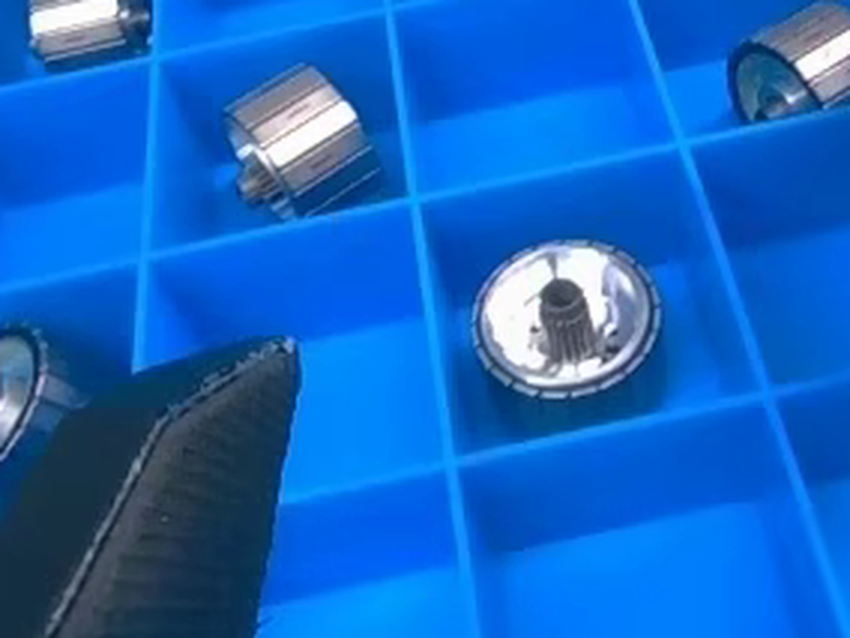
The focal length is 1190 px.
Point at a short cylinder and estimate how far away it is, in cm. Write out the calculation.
Position in the image: (303, 124)
Edge pixels: (237, 176), (358, 115)
Size in the image = sqrt((358 - 237)**2 + (176 - 115)**2) = 136 px
Physical size ~ 2.9 cm
Distance from the camera = focal length * physical size / size in the image = 1190 * 2.9 / 136 = 25.4 cm
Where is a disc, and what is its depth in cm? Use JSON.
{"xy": [564, 321], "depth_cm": 21.1}
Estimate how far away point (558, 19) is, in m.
0.260
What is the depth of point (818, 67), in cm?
23.2
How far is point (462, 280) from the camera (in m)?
0.231
